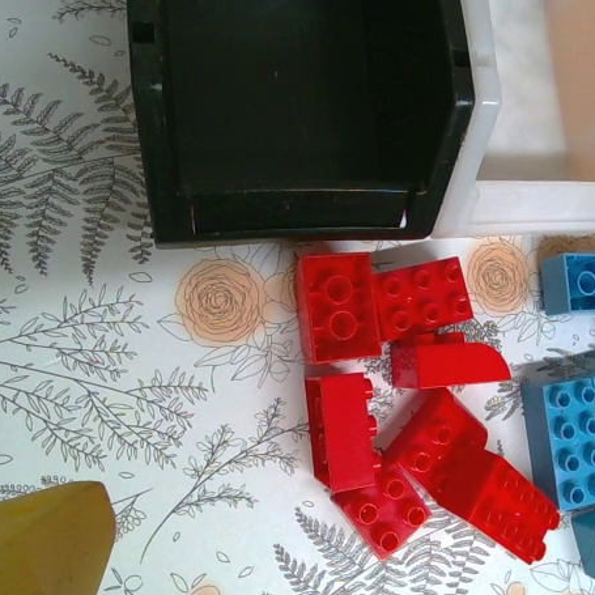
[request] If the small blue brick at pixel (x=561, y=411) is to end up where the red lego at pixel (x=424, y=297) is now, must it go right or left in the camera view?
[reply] left
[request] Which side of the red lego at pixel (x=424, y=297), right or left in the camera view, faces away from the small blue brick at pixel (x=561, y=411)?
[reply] left
